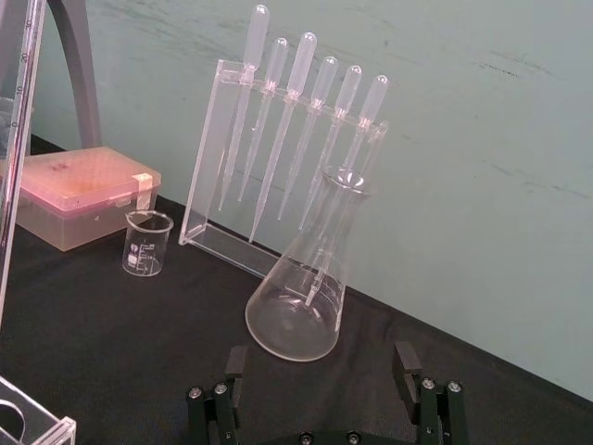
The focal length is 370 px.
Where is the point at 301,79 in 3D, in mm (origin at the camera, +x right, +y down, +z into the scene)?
(1, -132, 323)

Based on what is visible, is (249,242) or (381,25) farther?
(381,25)

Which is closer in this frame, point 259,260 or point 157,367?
point 157,367

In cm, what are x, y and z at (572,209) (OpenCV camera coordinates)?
(41.3, -3.0, 54.9)

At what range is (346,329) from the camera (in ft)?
1.18

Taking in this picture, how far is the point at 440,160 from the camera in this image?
1.927 feet

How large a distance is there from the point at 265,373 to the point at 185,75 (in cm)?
60.3

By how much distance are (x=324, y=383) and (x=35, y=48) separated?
27.5 cm

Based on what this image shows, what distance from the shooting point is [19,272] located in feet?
0.95

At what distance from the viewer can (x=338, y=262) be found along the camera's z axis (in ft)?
0.97

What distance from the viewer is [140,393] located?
0.23 metres

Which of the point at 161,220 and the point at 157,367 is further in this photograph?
the point at 161,220

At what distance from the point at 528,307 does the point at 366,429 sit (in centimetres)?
48.3

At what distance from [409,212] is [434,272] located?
0.12 m

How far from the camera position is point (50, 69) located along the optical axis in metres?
0.78

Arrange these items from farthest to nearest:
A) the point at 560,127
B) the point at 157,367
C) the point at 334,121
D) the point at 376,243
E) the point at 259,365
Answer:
1. the point at 376,243
2. the point at 560,127
3. the point at 334,121
4. the point at 259,365
5. the point at 157,367

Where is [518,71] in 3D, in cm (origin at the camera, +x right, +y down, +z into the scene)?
(31.2, -22.4, 51.7)

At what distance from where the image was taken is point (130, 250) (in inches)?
12.59

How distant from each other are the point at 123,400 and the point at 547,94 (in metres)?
0.62

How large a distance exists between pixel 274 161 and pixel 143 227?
13.6 centimetres

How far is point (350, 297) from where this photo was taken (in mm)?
410

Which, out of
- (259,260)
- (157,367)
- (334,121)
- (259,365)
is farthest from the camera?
(259,260)

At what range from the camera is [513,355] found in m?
0.64
